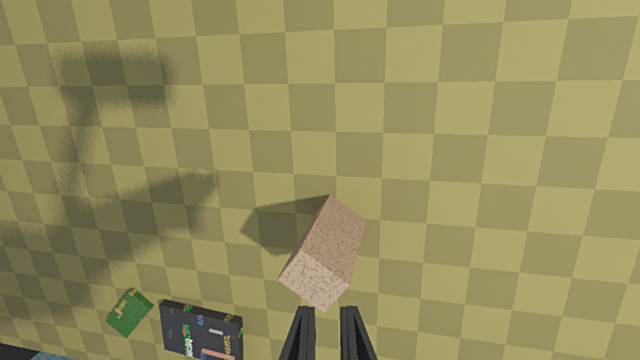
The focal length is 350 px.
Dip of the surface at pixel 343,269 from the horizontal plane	90 deg
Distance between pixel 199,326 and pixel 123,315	11 centimeters
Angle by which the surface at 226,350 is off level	0 deg
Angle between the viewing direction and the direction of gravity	24 deg
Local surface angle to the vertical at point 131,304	90 deg
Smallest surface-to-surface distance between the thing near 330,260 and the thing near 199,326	16 centimeters
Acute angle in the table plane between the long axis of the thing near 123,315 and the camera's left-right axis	50 deg
